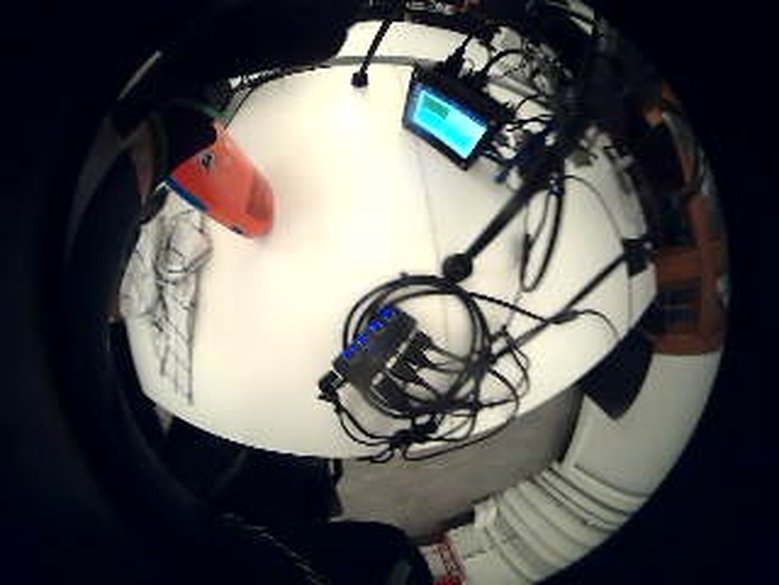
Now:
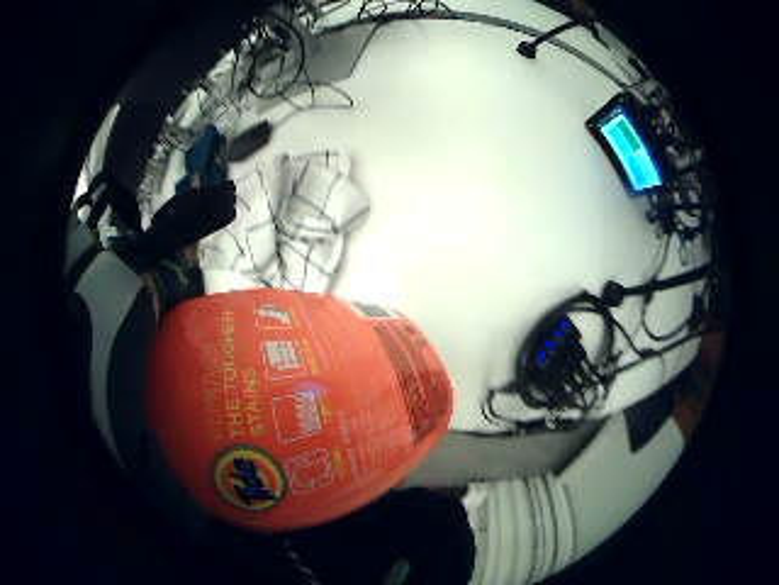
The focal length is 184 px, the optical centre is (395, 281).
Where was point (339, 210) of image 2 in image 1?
[188, 253]
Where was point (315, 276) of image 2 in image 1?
[182, 315]
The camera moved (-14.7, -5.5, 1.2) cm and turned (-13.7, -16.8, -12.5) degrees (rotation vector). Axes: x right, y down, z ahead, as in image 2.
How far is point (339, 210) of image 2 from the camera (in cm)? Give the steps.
In image 1: (188, 253)
Lens distortion: too large to triangulate
Depth ~ 21.2 cm
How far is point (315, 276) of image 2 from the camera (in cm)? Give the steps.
In image 1: (182, 315)
Lens distortion: too large to triangulate
Depth ~ 23.2 cm
